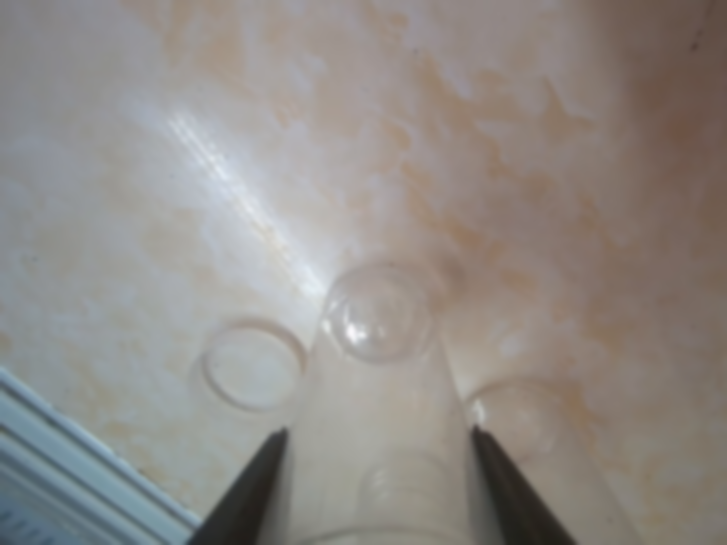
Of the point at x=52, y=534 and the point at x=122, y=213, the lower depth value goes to the point at x=122, y=213.
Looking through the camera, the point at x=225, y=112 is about 131 mm away.
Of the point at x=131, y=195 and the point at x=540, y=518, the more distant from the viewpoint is the point at x=131, y=195.
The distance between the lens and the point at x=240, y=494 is 71 mm.
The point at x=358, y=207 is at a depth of 143 mm.
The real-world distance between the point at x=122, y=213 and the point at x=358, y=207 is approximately 106 mm.
